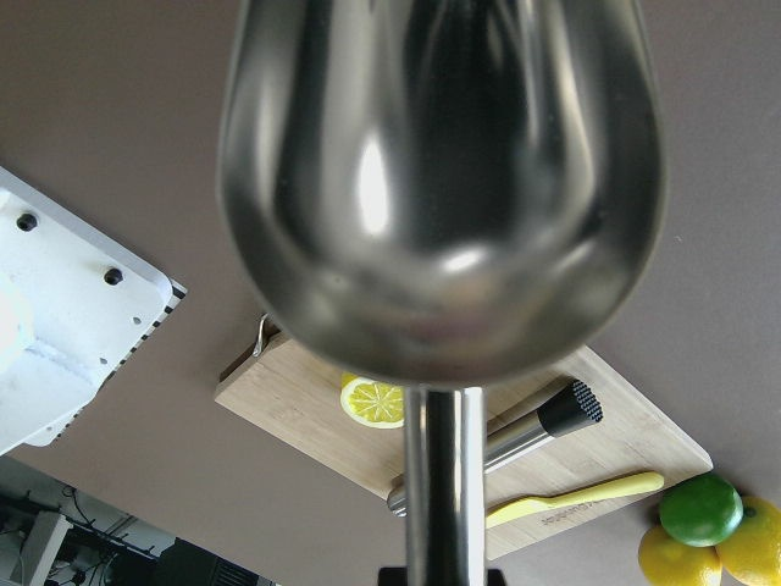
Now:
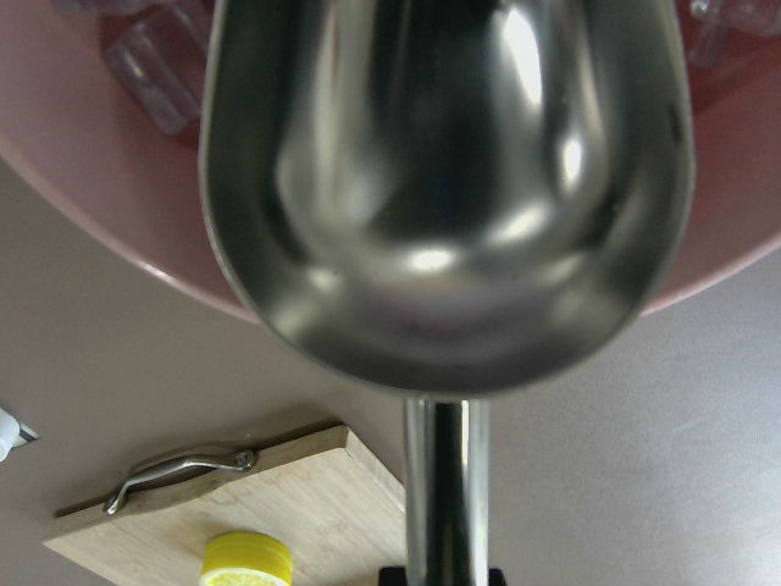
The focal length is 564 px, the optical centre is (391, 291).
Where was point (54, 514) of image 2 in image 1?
[219, 378]
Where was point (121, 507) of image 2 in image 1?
[264, 346]
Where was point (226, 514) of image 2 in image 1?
hidden
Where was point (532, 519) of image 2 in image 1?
[649, 289]
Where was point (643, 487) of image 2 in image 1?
[760, 213]
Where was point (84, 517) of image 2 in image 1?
[240, 367]
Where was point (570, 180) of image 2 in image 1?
moved
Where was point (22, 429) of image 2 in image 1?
[173, 286]
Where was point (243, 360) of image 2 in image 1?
hidden
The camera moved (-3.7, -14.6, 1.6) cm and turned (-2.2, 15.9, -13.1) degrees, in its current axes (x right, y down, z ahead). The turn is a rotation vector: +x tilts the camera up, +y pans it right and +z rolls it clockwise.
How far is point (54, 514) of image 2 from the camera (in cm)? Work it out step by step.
Same point in image 1: (219, 378)
Lens distortion: small
Without the rotation = (219, 378) rotated by (2.2, -15.9, 13.1) degrees = (13, 300)
Disparity in y = 300 − 514 = -214 px
Pixels from centre = 300 − 291 = 9 px
Depth = (focal length × move down − pixels from centre × move ahead) / disparity = (564 × (-14.6) − 9 × 1.6) / (-214) = (-8234.4 − 14.4) / (-214) = -8248.8 / (-214) = 38.5 cm
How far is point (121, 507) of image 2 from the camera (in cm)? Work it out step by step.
Same point in image 1: (264, 346)
Lens distortion: small
Without the rotation = (264, 346) rotated by (2.2, -15.9, 13.1) degrees = (77, 276)
Disparity in y = 276 − 507 = -231 px
Pixels from centre = 276 − 291 = -15 px
Depth = (focal length × move down − pixels from centre × move ahead) / disparity = (564 × (-14.6) − (-15) × 1.6) / (-231) = (-8234.4 − (-24)) / (-231) = -8210.4 / (-231) = 35.5 cm
